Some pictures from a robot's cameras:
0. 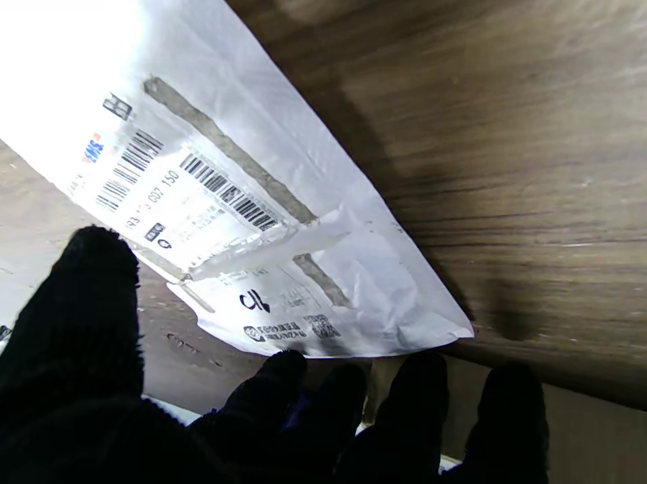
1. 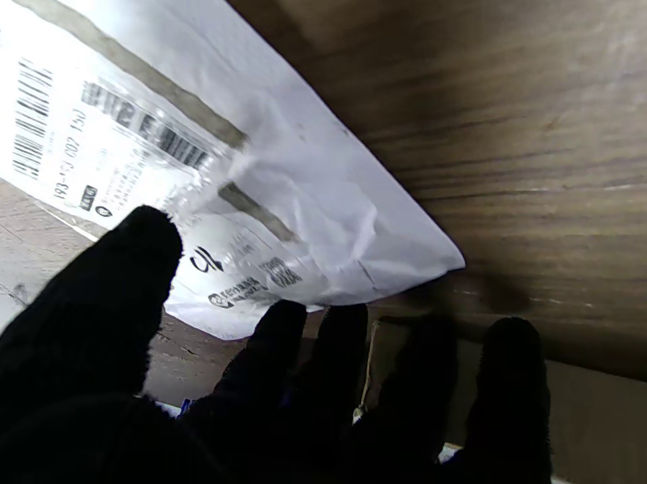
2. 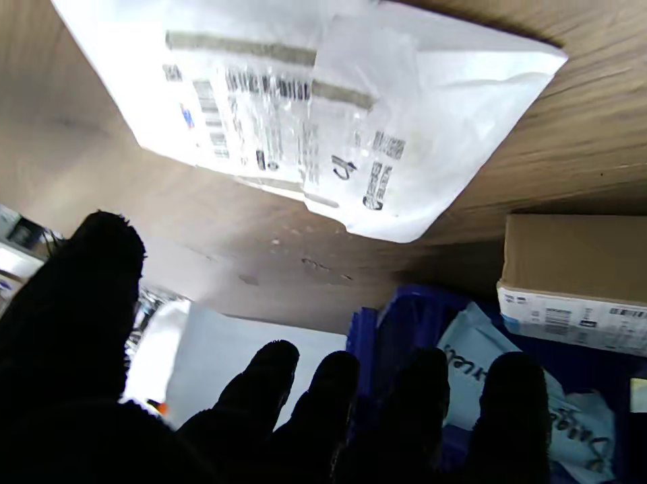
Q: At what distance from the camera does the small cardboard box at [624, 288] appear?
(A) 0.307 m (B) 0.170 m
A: B
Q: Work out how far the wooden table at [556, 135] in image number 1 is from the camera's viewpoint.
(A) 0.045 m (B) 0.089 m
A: B
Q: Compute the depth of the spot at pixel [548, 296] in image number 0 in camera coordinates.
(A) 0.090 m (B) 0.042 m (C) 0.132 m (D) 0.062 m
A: C
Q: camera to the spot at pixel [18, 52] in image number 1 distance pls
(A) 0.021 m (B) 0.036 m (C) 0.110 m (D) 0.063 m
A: C
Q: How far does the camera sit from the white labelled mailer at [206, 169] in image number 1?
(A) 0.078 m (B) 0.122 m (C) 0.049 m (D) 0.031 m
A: B
